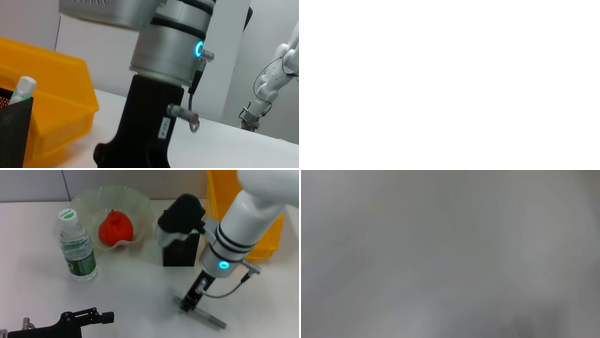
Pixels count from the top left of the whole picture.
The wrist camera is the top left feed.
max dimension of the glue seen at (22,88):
2.4 cm
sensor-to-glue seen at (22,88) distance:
36.3 cm
